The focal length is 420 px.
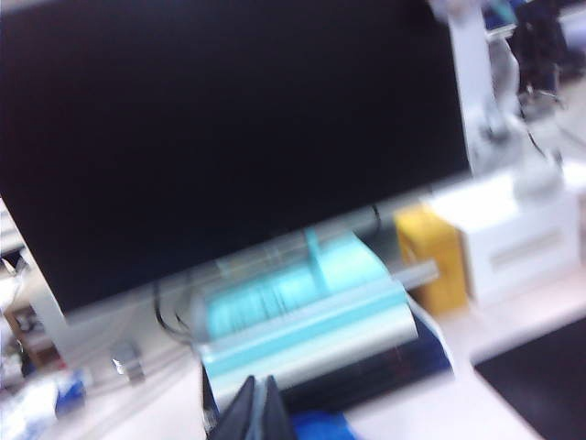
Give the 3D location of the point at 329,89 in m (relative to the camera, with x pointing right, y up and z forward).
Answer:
(0.035, 0.144, 0.466)

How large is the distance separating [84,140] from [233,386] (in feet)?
1.016

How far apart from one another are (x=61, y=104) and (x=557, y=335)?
0.605 m

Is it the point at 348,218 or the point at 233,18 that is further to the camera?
the point at 348,218

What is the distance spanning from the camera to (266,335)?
484mm

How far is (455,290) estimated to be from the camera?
1.902 ft

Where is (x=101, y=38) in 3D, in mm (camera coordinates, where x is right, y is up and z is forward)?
(-187, 171, 396)

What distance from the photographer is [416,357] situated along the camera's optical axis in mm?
486

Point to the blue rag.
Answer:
(321, 427)

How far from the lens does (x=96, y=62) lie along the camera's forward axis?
1.316ft

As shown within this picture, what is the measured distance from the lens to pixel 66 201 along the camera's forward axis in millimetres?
434

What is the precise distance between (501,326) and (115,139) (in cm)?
52.0

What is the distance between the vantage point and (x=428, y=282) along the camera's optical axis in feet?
1.871

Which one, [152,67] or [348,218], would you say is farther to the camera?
[348,218]

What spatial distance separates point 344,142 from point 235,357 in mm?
280

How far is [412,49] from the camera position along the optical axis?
18.68 inches

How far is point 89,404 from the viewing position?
63.4cm
